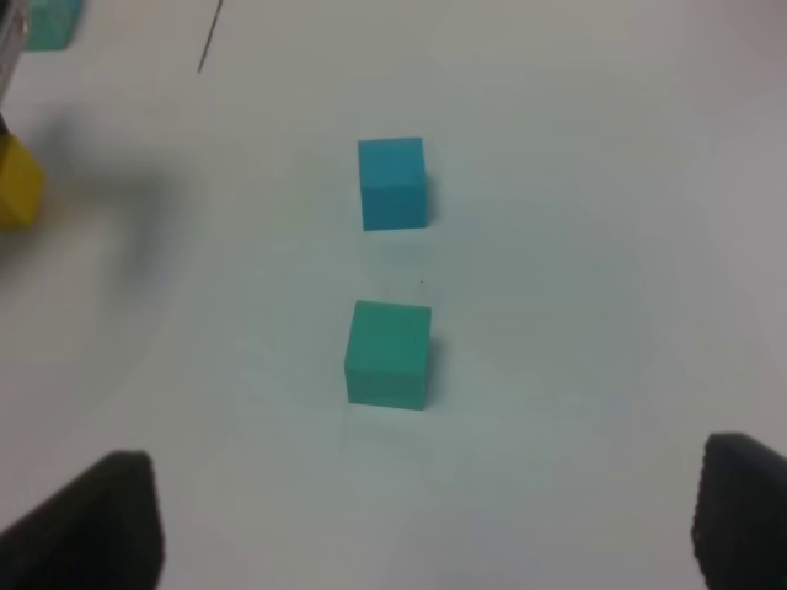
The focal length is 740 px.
Question: Which direction, right or left as seen in the image, should the yellow block near <20, 171> be nudged to get it closer to the teal-green cube near <386, 361>?
Answer: Right.

Question: Which side of the teal-green cube near <386, 361>, right or left from the camera's view, can a gripper come in from sideways with no risk of bumping the yellow block near <20, 171>?
Answer: Right.

Question: Which of the teal-green cube near <386, 361> or the blue block near <391, 165> survives longer if the picture is cropped upward from its bottom?
Answer: The blue block.

